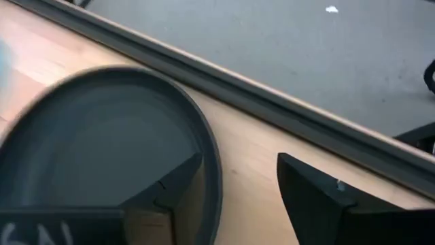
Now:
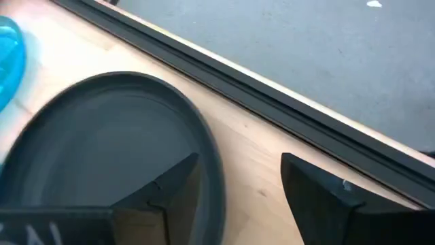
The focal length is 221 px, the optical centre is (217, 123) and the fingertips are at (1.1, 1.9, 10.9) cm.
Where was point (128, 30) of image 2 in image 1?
[101, 33]
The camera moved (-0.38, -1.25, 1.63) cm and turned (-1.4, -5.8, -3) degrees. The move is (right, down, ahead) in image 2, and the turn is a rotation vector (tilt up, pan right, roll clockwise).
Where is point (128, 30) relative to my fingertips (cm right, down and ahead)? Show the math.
Match in image 1: (101, 33)
Lens distortion: small
Without the rotation = (101, 33) rotated by (1.4, 5.8, 3) degrees = (132, 26)
Parallax in x = 132 - 128 = 4 px, too small to triangulate
Depth by eye ≈ 20.0 cm
Right of the camera ≈ -8.2 cm
Down from the camera ≈ -8.5 cm
Offset = (right, down, depth) - fingertips = (-8.2, -8.5, 20.0) - (1.1, 1.9, 10.9) = (-9.3, -10.4, 9.1) cm
Would closing now pinch that exact spot? no
